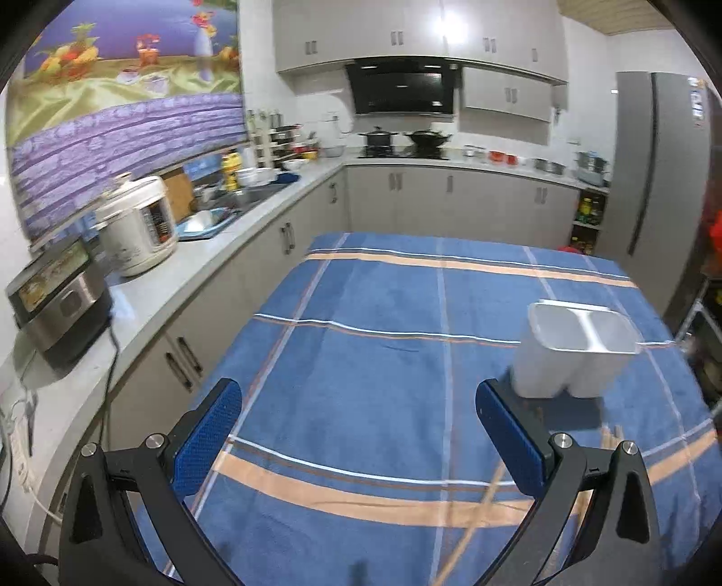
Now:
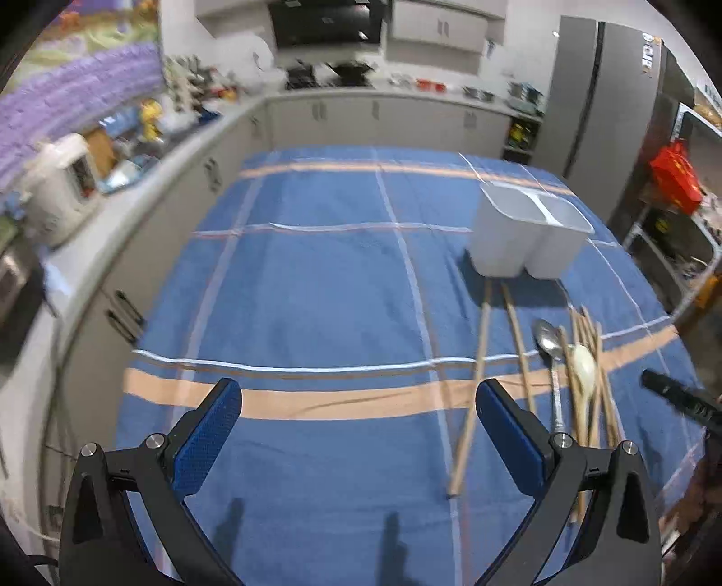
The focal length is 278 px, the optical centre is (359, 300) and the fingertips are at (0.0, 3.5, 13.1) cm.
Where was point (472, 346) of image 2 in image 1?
[489, 471]
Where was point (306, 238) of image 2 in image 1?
[357, 339]
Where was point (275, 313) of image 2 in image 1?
[315, 411]
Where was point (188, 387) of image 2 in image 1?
[224, 457]
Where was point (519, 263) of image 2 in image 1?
[557, 386]
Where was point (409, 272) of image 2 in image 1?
[447, 389]
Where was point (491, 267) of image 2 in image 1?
[529, 389]
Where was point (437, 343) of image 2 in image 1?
[456, 465]
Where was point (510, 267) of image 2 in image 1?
[548, 390]
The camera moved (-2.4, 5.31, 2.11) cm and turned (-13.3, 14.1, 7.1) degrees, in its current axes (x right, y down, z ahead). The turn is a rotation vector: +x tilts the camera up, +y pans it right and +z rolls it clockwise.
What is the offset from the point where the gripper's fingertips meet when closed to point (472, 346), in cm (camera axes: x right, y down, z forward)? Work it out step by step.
In image 1: (489, 471)
Lens distortion: too large to triangulate
Depth ≈ 25.0 cm
Right of the camera ≈ 10.9 cm
Down from the camera ≈ 4.4 cm
From the fingertips = (right, down, depth) - fingertips = (10.9, 4.4, 25.0) - (0.0, 3.5, 13.1) = (10.9, 0.9, 11.9) cm
Between the fingers? no
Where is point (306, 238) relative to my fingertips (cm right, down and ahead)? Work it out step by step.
In image 1: (357, 339)
Lens distortion: too large to triangulate
Depth ≈ 34.3 cm
Right of the camera ≈ -6.8 cm
Down from the camera ≈ -7.9 cm
From the fingertips = (right, down, depth) - fingertips = (-6.8, -7.9, 34.3) - (0.0, 3.5, 13.1) = (-6.8, -11.4, 21.2) cm
Between the fingers? no
